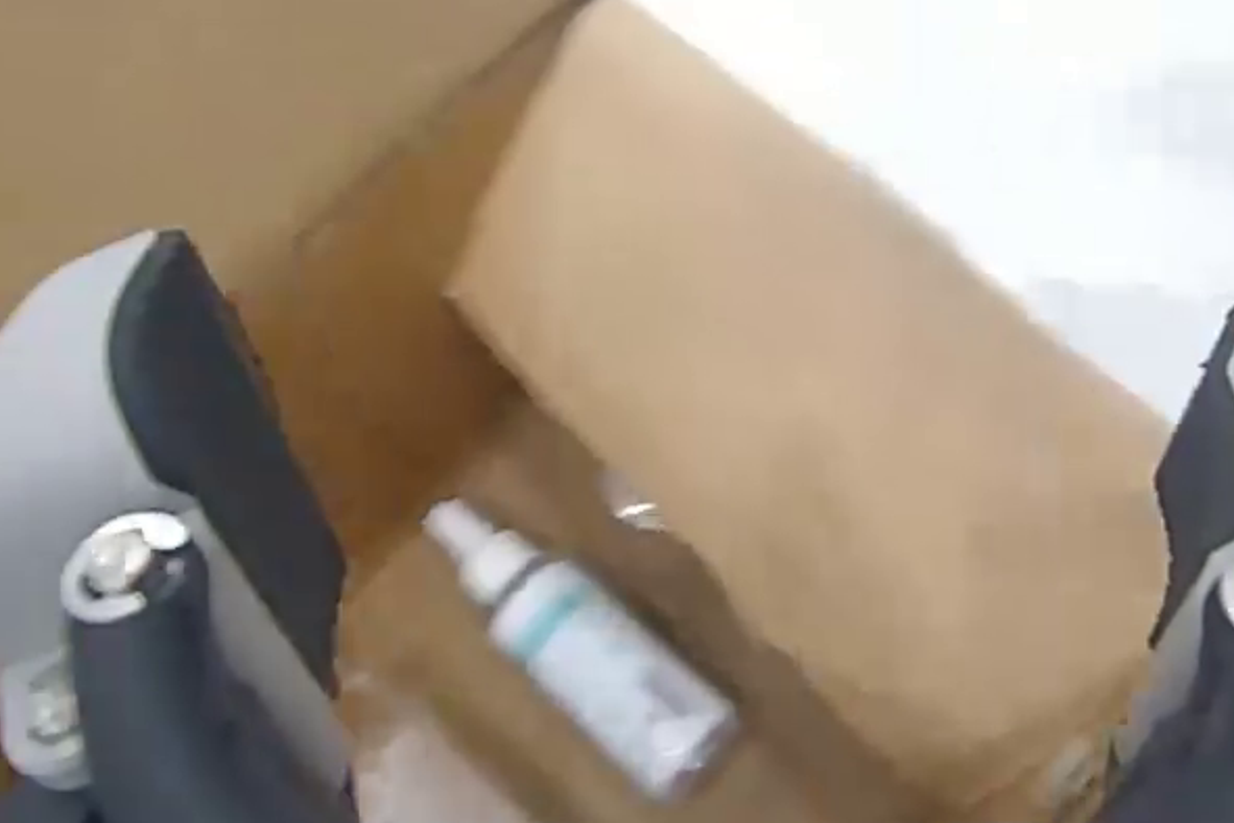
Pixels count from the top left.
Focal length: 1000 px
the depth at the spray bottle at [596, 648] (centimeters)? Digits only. 34.9
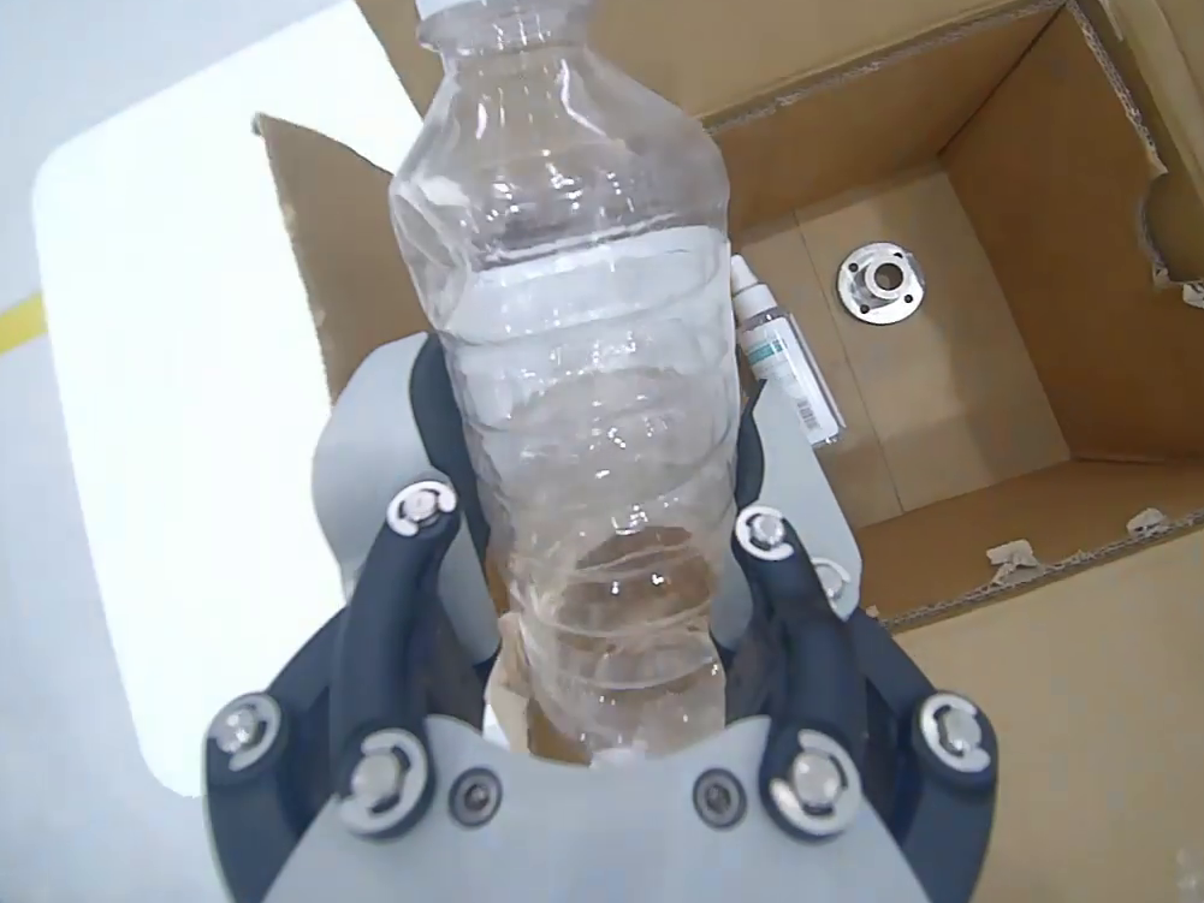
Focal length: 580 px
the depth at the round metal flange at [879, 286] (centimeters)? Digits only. 39.1
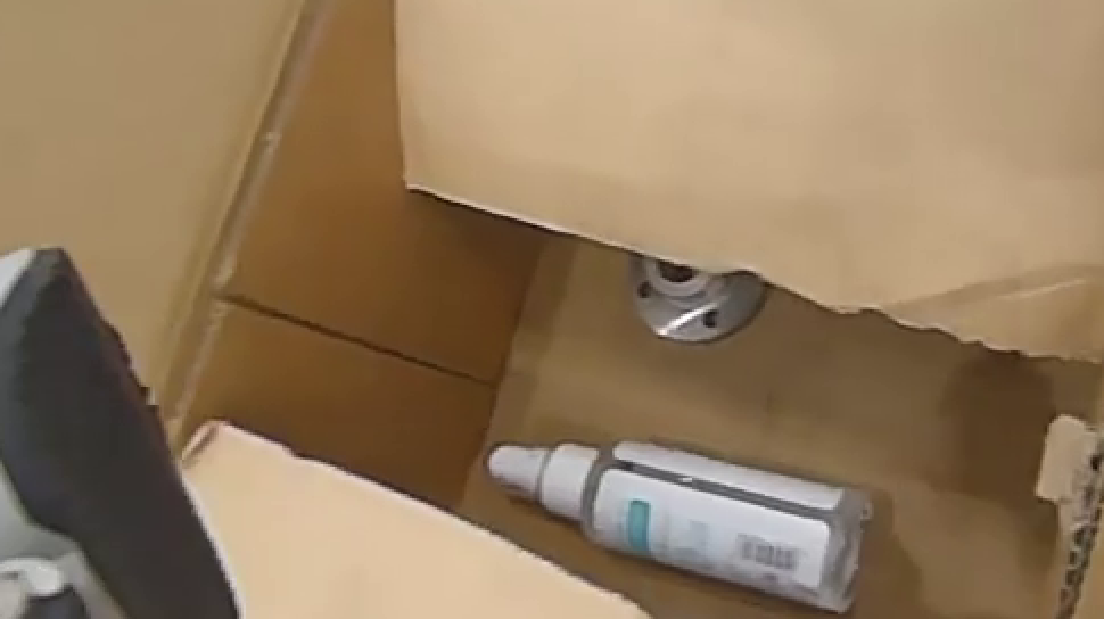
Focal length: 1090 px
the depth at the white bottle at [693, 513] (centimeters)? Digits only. 36.9
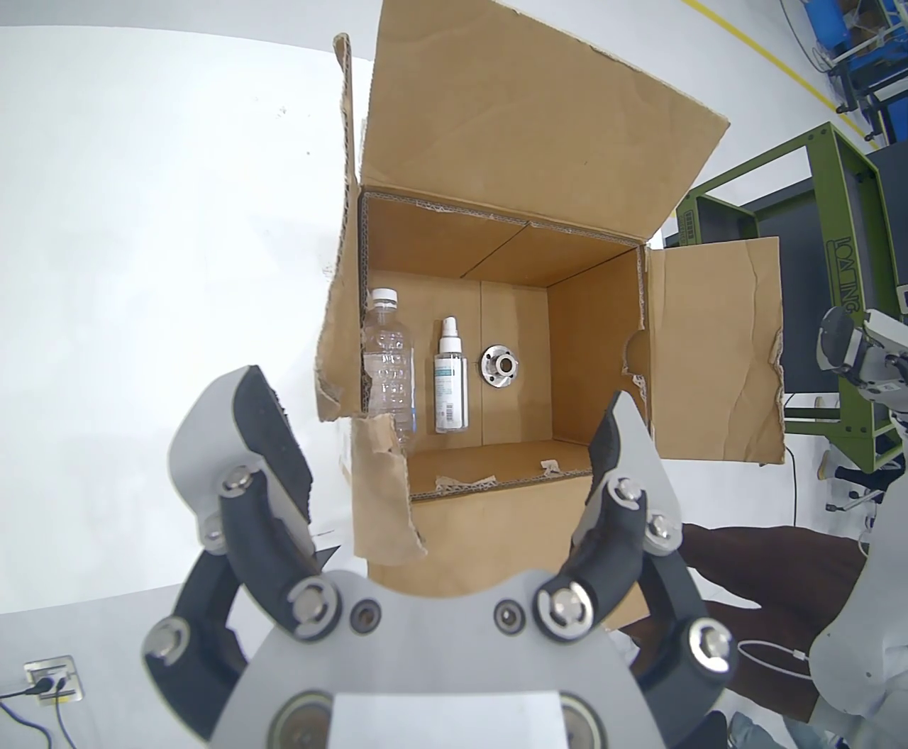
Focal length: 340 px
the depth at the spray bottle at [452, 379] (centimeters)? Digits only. 40.2
